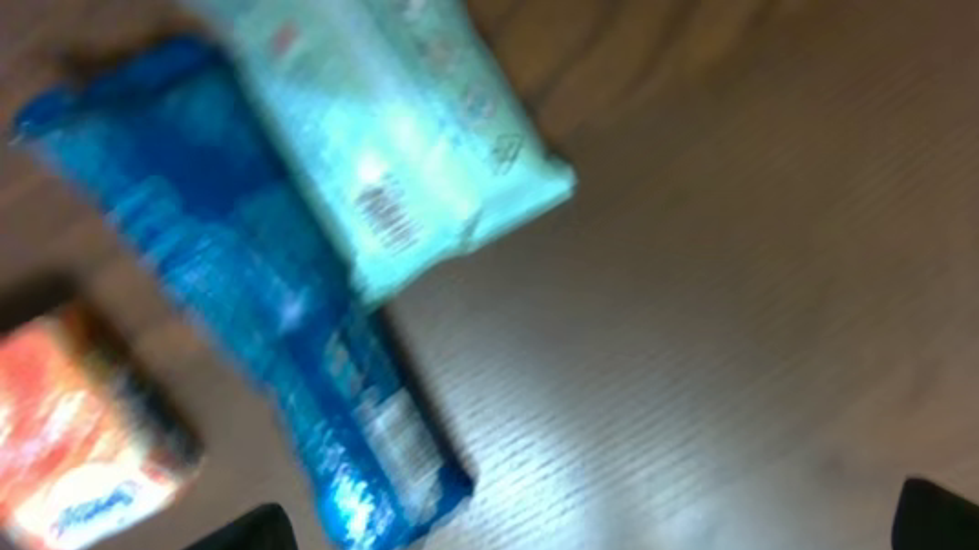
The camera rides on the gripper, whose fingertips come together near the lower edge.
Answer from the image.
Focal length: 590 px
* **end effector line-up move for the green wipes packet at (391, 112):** 5.8 centimeters left; 5.6 centimeters up
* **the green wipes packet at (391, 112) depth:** 18.0 centimeters
